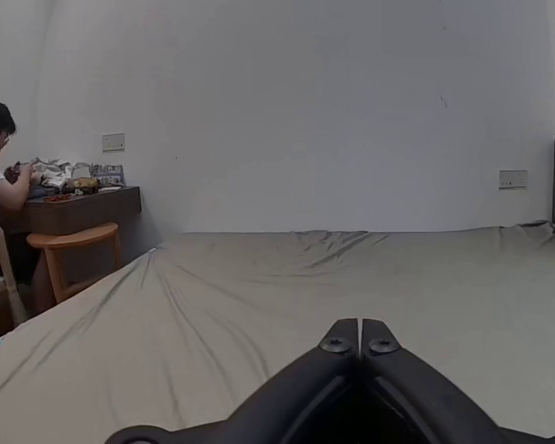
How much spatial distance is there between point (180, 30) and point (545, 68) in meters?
2.00

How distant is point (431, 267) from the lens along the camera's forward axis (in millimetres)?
988

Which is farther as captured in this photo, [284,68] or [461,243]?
[284,68]

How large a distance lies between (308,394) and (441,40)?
166.3cm

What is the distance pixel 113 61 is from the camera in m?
1.60

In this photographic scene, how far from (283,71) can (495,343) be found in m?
1.40

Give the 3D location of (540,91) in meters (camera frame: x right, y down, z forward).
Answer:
(1.335, -0.663, 1.153)

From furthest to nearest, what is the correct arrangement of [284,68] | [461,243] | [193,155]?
[193,155]
[284,68]
[461,243]

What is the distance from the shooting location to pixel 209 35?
146.0cm

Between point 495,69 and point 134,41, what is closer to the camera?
point 495,69

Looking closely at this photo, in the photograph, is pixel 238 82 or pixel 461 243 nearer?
pixel 461 243

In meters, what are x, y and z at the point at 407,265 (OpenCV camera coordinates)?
(0.440, 0.160, 1.034)

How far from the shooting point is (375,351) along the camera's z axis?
8.4cm

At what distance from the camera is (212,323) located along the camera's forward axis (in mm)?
773

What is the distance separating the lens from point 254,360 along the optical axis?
2.032 feet

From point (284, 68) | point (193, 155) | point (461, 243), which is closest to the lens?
point (461, 243)

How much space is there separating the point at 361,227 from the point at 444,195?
44.1cm

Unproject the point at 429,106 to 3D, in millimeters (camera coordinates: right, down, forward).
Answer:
(704, -546, 1314)

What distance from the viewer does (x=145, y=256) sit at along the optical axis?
1.30m

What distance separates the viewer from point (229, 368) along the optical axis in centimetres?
59.8

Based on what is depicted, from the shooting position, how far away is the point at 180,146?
160.7cm

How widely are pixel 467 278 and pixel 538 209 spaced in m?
0.92

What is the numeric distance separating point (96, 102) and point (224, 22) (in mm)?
896
